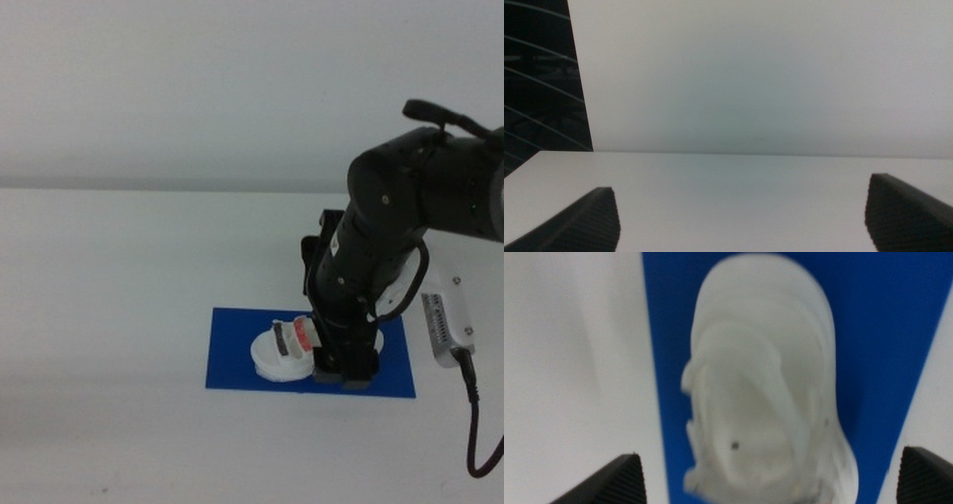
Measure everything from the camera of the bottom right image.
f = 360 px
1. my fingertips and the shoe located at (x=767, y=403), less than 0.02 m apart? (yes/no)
no
